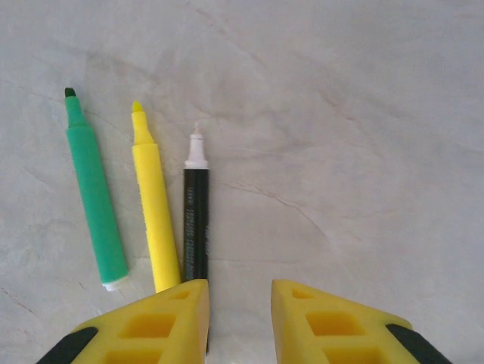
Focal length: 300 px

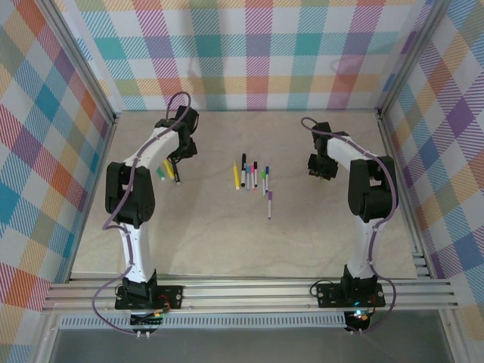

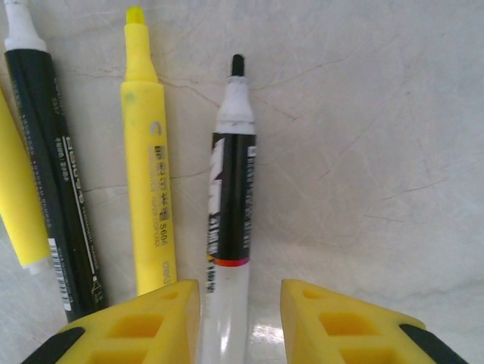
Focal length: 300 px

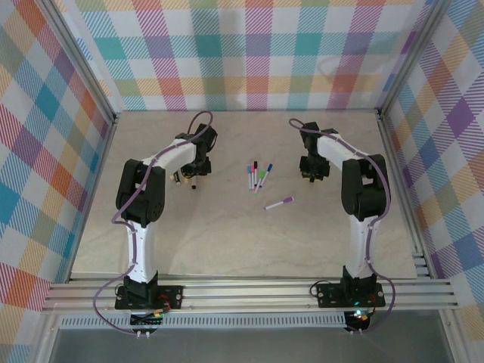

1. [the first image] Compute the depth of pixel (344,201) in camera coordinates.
16.8 centimeters.
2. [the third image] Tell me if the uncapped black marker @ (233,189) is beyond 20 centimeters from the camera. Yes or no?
No.
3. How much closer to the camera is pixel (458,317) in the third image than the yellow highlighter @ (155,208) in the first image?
6.1 centimeters.
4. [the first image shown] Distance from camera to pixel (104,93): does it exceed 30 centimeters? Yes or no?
No.
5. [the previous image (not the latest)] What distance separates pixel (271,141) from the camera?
10.7 centimeters.
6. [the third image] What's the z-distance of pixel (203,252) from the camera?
11.8 centimeters.
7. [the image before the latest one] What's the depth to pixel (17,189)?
11.2 centimeters.
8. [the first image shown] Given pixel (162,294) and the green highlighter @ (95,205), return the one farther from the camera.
The green highlighter @ (95,205).
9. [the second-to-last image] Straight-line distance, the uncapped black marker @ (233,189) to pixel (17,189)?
8.4 centimeters.
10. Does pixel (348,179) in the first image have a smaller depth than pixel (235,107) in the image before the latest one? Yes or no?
No.
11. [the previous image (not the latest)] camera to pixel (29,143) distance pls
10.8 centimeters.
